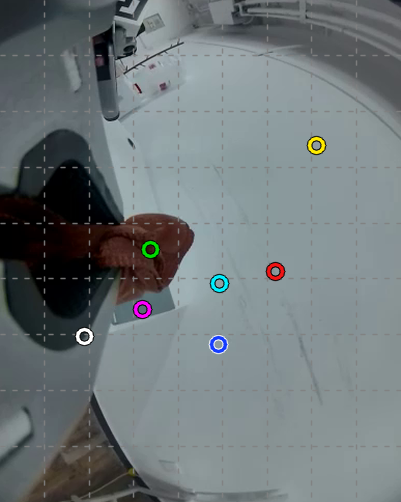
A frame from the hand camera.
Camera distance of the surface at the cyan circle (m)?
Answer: 0.537 metres
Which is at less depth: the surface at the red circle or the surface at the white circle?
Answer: The surface at the white circle
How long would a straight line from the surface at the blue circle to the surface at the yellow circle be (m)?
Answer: 0.924 metres
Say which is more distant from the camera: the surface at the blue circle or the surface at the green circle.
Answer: The surface at the blue circle
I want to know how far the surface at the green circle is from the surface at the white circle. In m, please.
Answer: 0.062 metres
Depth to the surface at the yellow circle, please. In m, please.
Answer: 0.531 metres
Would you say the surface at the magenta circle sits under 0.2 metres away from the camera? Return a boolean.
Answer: False
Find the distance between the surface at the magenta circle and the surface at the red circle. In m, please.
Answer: 0.416 metres
